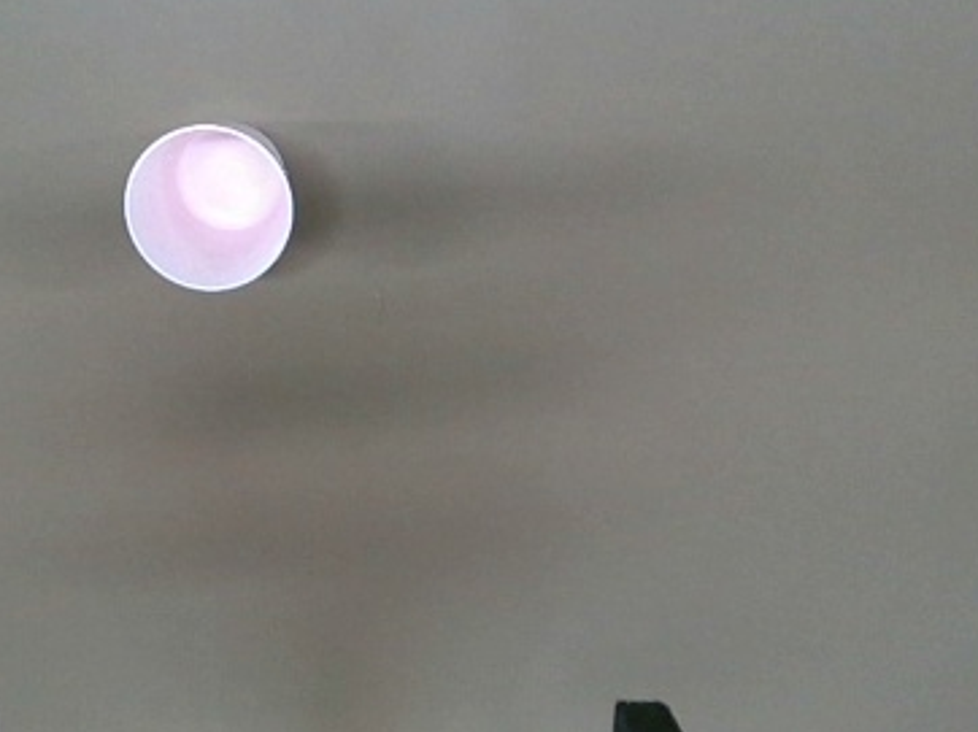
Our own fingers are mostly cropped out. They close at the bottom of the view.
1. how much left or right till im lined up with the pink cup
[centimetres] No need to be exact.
left by 8 centimetres
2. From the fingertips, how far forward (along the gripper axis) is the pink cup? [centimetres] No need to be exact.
about 39 centimetres
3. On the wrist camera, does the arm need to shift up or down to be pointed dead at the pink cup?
up
